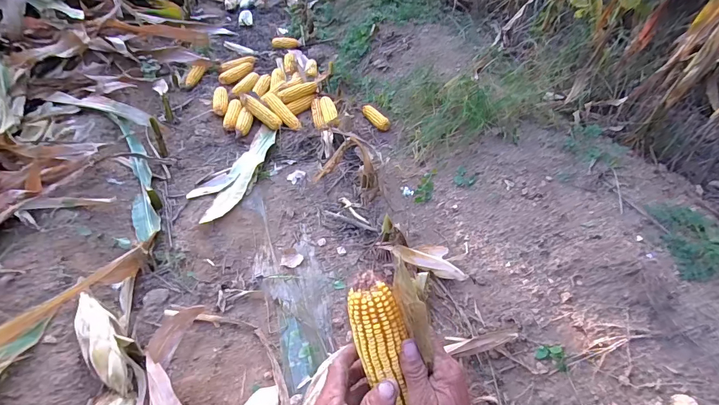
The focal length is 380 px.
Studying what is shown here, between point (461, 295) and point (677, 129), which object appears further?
point (677, 129)

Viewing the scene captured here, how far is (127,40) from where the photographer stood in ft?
5.760

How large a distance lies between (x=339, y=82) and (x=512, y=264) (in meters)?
1.163

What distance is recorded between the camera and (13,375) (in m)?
0.779

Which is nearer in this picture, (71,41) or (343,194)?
(343,194)

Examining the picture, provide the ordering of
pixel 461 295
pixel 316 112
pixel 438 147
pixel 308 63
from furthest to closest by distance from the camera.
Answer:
1. pixel 308 63
2. pixel 316 112
3. pixel 438 147
4. pixel 461 295

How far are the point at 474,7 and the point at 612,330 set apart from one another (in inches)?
81.91

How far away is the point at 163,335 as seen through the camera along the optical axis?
2.792ft

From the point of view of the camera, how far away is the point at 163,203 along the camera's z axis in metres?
1.178

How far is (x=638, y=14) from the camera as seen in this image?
6.240ft

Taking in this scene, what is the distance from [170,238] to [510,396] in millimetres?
966

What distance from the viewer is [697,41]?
122.2 centimetres

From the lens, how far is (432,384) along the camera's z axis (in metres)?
0.372

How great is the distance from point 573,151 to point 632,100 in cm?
48.8

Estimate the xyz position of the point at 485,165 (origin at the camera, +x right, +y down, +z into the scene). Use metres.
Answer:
(0.426, -0.127, 1.290)

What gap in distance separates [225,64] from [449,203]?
4.328ft

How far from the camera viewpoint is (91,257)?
1023 mm

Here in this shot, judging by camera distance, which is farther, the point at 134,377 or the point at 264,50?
the point at 264,50

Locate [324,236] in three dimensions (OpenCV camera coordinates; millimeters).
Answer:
(-107, 104, 1174)

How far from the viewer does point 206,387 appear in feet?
2.680

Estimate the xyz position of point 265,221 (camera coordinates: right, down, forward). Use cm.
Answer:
(-29.9, 5.9, 121.3)

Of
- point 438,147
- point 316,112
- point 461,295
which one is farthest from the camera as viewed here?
point 316,112

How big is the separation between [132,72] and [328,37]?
103.1 cm
